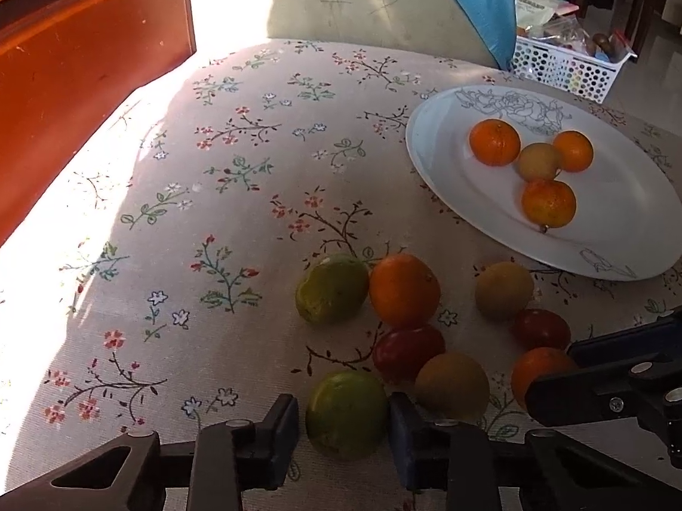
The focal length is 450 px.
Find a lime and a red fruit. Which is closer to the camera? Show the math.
Lime: pixel (346, 412), depth ≈ 14.5 cm
Red fruit: pixel (407, 351), depth ≈ 17.0 cm
Compare the depths: 14.5 < 17.0
Closer: lime
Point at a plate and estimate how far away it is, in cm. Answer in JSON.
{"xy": [631, 207], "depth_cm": 25.2}
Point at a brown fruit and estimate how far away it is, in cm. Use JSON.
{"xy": [451, 385], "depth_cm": 15.0}
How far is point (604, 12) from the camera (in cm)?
198.2
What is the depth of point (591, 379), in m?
0.125
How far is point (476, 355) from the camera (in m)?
0.187
